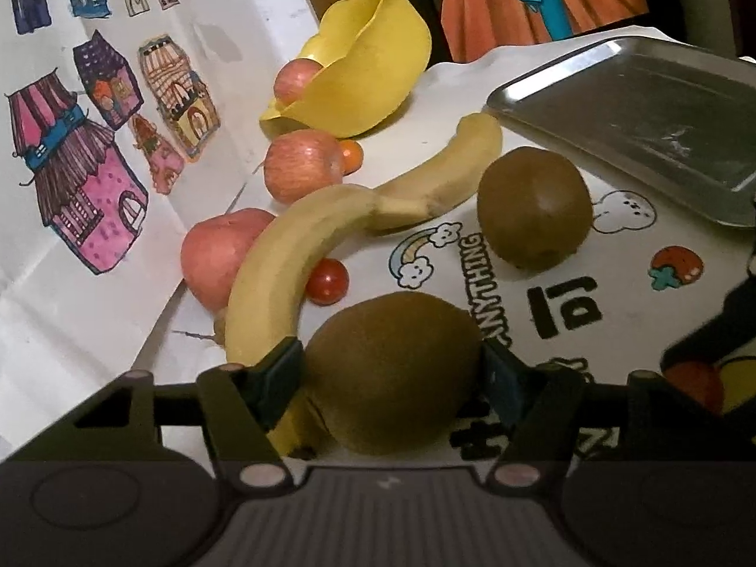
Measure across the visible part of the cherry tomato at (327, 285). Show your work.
Actual size ≈ 2.7 cm
Edge pixels: (319, 305), (338, 260)
Size in pixels = sqrt((338 - 319)^2 + (305 - 260)^2) = 49 px
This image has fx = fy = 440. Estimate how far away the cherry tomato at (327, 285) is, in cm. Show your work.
Distance = focal length * actual size / size in pixels = 440 * 2.7 / 49 = 24.2 cm
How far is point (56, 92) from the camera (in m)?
0.18
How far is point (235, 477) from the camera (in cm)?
5.7
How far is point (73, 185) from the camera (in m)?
0.18
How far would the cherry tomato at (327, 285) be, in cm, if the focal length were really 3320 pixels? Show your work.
Distance = focal length * actual size / size in pixels = 3320 * 2.7 / 49 = 182.9 cm
